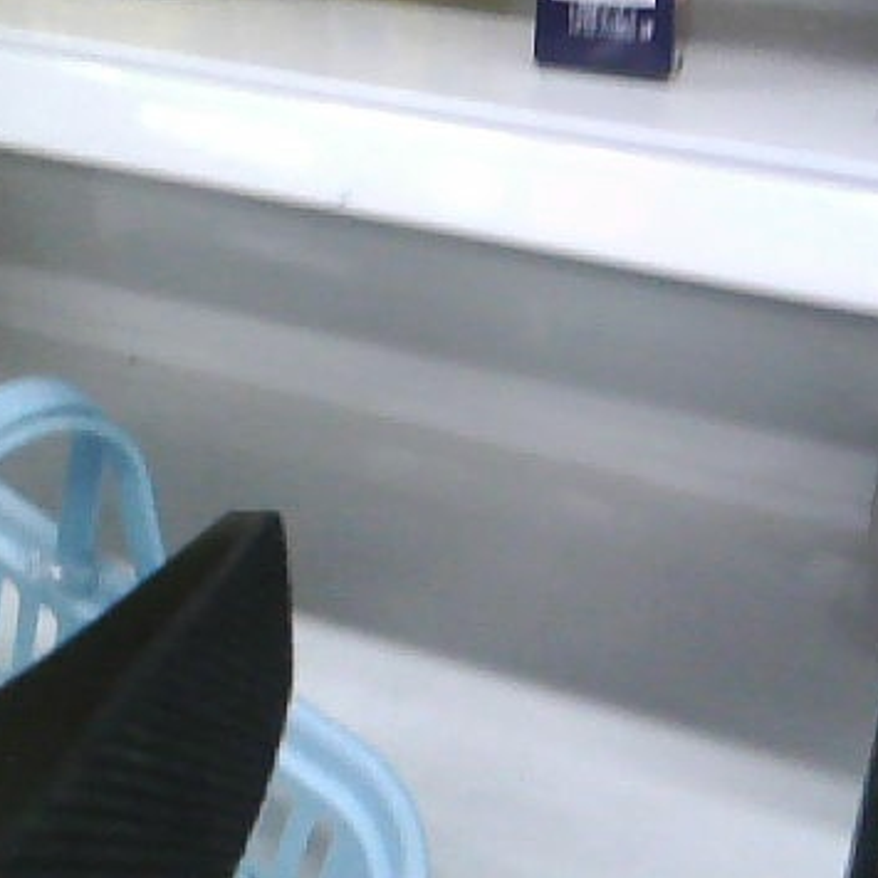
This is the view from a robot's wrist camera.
How far does the handle sit to either side of the jaws in cm?
=> 15.3 to the left
Report the distance the light blue basket lies ahead of the fingertips along the gripper's heading. Give it in cm.
=> 17.1
how far till the fingertips are even with the handle
Give it in cm.
=> 18.6
teleop check: sideways distance from claw to the light blue basket in cm?
=> 8.0 to the left
Based on the wrist camera, what up or down move of the end effector aligns it with the light blue basket in cm?
=> 21.1 down
